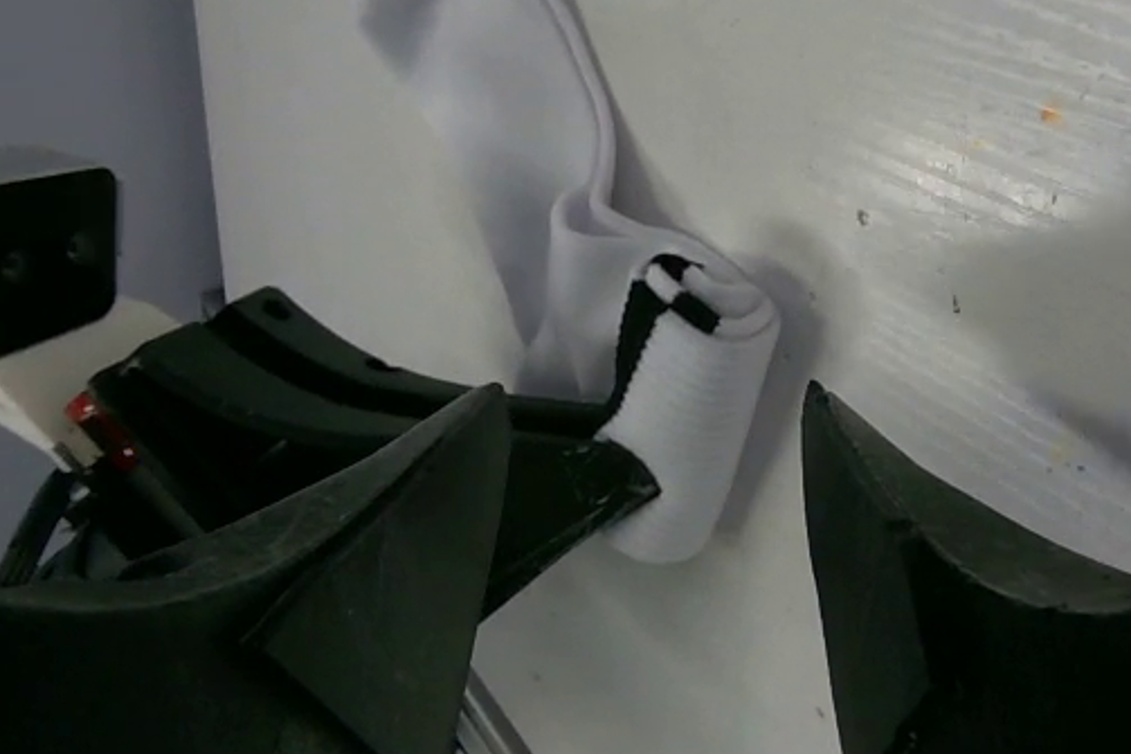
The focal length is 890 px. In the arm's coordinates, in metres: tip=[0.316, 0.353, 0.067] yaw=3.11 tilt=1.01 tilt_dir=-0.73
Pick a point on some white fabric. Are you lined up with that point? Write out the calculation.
White fabric: pixel (457, 12)
Spot straight below the gripper: (870, 338)
Error right in the picture ≈ -0.159 m
Error up in the picture ≈ 0.066 m
Picture right, in the arm's axes = (cos(yaw), sin(yaw)) = (cos(3.11), sin(3.11)) = (-1.000, 0.032)
Picture up, in the arm's axes = (-sin(yaw), cos(yaw)) = (-0.032, -1.000)
Move = error right × picture right + error up × picture up = -0.159 × (-1.000, 0.032) + 0.066 × (-0.032, -1.000) = (0.157, -0.071) m
New position = tip + move = (0.316, 0.353) + (0.157, -0.071) = (0.473, 0.282) m
Distance to move = √(0.157² + (-0.071)²) = 0.172 m
Lined up (within 0.02 m)? 0.172 ≥ 0.02, so no
